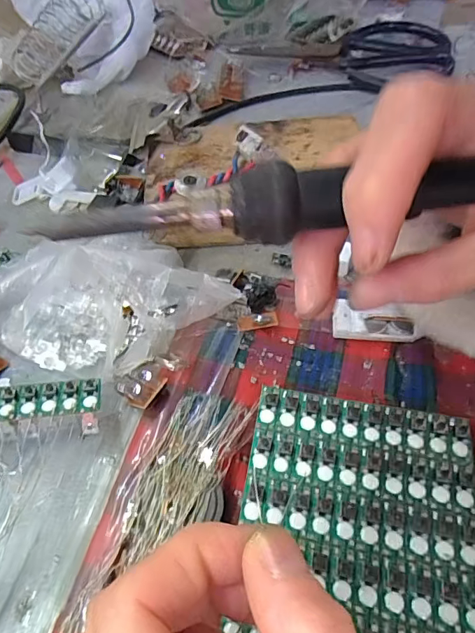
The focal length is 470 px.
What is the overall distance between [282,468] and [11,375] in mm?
160

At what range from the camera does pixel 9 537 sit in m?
0.204

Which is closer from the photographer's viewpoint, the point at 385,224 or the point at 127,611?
the point at 127,611

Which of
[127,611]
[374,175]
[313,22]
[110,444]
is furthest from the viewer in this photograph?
[313,22]

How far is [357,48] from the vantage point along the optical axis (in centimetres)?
45.5

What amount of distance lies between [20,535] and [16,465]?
33 millimetres

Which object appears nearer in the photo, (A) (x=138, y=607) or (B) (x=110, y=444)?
(A) (x=138, y=607)

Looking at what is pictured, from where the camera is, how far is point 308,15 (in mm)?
481

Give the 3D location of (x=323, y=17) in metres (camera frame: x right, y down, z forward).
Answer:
(0.084, -0.296, 0.488)

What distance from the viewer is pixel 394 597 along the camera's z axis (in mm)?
175

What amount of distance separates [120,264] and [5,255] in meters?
0.110

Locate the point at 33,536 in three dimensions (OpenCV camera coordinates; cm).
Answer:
(-9.3, 10.1, 20.4)

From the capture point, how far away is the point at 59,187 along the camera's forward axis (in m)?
0.341

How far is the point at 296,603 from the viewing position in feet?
0.316

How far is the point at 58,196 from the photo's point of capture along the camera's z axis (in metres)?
0.340

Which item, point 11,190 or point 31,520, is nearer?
point 31,520

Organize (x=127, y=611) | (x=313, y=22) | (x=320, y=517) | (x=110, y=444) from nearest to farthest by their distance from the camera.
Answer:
(x=127, y=611) < (x=320, y=517) < (x=110, y=444) < (x=313, y=22)

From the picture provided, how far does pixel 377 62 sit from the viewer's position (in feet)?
1.455

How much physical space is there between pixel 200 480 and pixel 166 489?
15 millimetres

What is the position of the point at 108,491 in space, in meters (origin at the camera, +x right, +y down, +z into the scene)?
(-0.062, 0.084, 0.217)

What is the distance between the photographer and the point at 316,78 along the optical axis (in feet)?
1.459

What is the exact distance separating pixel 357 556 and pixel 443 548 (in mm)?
34

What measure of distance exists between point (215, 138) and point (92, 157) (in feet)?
0.363
